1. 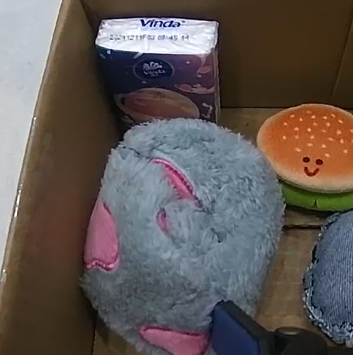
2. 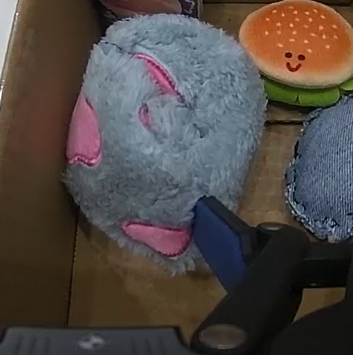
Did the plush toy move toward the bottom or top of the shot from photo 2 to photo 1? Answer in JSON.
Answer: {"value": "bottom"}
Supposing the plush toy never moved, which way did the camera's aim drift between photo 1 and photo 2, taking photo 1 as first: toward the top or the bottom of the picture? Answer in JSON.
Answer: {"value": "the bottom"}
